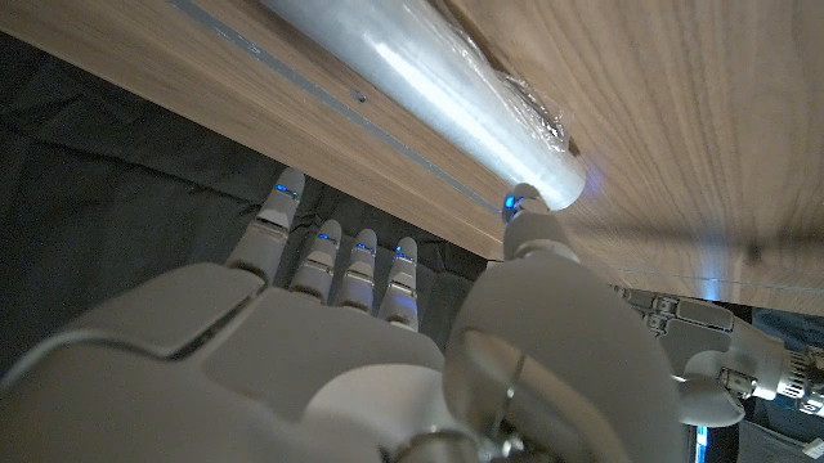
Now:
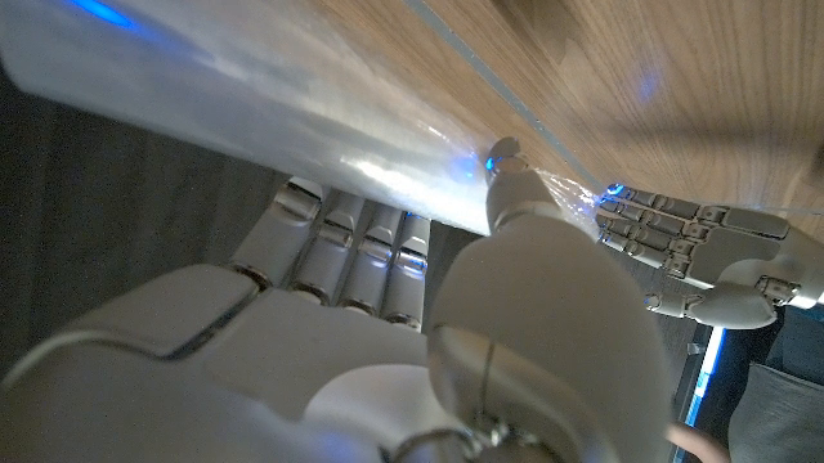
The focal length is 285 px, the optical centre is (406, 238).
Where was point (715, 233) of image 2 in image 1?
[672, 324]
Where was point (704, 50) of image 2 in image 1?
[633, 173]
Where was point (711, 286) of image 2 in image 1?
[680, 379]
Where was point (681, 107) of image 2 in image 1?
[624, 208]
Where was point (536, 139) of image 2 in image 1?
[501, 223]
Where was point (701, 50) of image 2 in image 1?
[630, 173]
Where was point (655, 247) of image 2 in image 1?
hidden
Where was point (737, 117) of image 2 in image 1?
[674, 218]
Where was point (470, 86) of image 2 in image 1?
[433, 185]
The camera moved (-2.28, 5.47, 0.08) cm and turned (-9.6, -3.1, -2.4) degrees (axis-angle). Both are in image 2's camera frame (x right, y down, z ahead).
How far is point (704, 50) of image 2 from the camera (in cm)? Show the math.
Same point in image 1: (633, 173)
Lens distortion: small, but non-square pixels can throw off triangulation
Estimated depth ≈ 23.1 cm
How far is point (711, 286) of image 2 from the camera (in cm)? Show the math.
Same point in image 1: (680, 379)
Lens distortion: small, but non-square pixels can throw off triangulation
Estimated depth ≈ 32.8 cm
